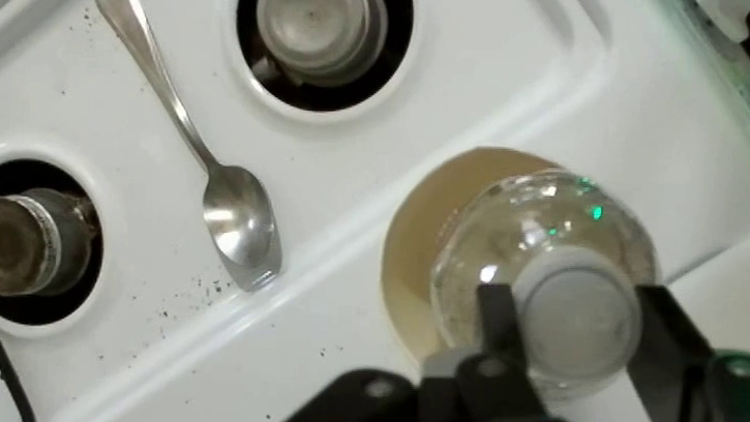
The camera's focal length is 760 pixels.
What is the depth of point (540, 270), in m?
0.160
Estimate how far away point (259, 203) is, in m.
0.417
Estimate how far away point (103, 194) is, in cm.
45.5
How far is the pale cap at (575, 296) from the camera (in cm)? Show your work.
Real size ~ 3.0 cm
Endpoints: (563, 245), (596, 381)
Size in the image = sqrt((596 - 563)**2 + (381 - 245)**2) = 140 px
Distance from the camera = focal length * real size / size in the image = 760 * 3.0 / 140 = 16.3 cm
